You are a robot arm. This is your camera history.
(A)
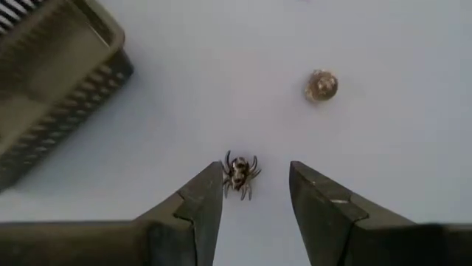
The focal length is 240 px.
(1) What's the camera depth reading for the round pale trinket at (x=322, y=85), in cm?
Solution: 15.6 cm
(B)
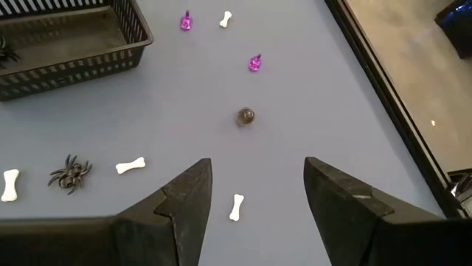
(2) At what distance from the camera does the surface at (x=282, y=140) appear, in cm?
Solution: 28.2 cm
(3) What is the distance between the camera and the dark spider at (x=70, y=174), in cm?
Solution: 20.6 cm
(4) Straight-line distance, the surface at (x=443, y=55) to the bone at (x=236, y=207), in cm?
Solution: 260.8 cm
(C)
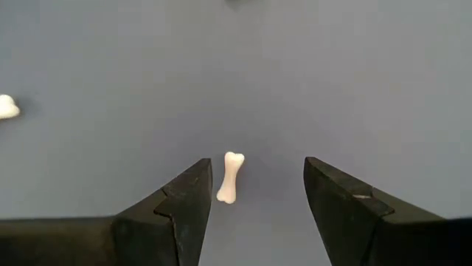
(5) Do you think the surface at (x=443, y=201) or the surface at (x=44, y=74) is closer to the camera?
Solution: The surface at (x=44, y=74)
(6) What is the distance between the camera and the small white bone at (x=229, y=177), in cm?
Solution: 12.0 cm
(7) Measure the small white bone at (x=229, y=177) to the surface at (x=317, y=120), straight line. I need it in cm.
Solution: 5.5 cm
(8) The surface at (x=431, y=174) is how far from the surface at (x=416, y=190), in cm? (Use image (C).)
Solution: 1.3 cm
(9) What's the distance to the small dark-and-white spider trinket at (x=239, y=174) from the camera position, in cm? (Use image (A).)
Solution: 16.2 cm
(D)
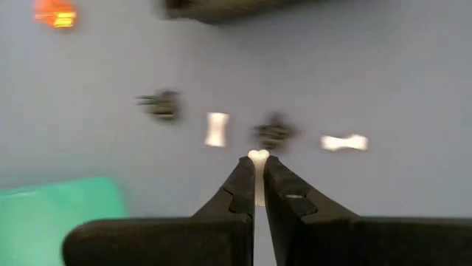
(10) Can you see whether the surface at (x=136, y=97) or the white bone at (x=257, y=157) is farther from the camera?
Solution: The surface at (x=136, y=97)
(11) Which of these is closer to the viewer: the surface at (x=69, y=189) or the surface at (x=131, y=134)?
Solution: The surface at (x=69, y=189)
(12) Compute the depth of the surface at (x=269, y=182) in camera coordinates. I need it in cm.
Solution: 8.8 cm
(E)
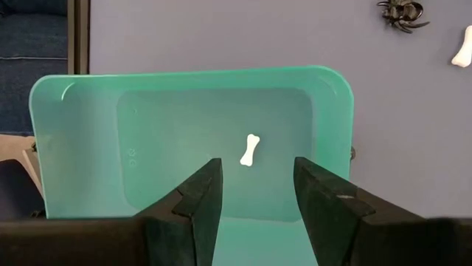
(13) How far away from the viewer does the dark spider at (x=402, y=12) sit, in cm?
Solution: 15.6 cm
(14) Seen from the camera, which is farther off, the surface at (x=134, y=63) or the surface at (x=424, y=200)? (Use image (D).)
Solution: The surface at (x=134, y=63)
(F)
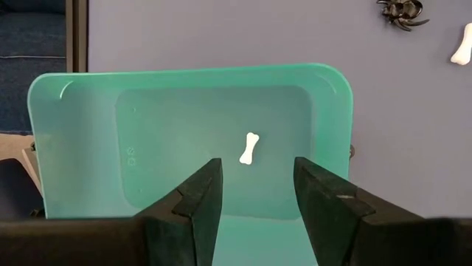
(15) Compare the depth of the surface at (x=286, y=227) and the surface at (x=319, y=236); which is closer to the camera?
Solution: The surface at (x=319, y=236)
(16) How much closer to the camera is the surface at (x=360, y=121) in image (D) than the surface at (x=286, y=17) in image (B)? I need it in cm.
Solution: 19.6 cm
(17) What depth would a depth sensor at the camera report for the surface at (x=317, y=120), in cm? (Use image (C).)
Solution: 12.7 cm
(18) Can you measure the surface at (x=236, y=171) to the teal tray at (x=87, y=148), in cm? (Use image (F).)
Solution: 12.8 cm
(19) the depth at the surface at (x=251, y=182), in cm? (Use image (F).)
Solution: 19.8 cm
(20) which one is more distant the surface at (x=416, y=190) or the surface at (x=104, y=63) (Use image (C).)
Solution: The surface at (x=416, y=190)
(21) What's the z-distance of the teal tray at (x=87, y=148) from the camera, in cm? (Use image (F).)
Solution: 20.4 cm
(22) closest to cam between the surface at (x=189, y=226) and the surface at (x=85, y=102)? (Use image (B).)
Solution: The surface at (x=189, y=226)
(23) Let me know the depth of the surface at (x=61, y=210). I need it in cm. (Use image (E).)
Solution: 18.2 cm
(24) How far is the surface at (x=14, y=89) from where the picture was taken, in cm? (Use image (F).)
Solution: 31.8 cm
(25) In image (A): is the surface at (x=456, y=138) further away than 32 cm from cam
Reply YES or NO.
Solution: NO
